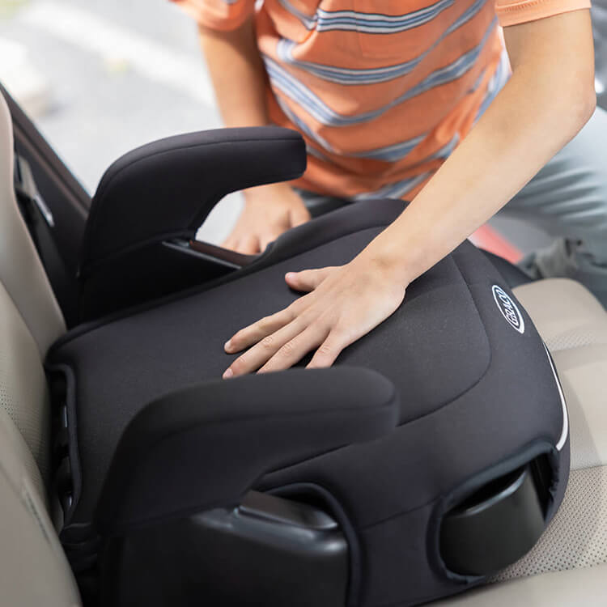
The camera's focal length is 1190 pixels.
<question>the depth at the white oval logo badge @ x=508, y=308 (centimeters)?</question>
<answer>89.1 cm.</answer>
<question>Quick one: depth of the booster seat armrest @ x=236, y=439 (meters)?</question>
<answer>0.724 m.</answer>
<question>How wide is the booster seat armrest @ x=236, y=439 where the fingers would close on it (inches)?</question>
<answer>2.6 in.</answer>
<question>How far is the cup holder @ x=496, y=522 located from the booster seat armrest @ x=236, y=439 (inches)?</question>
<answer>7.4 in.</answer>
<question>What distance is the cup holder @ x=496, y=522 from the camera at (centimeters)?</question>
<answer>78.3 cm.</answer>
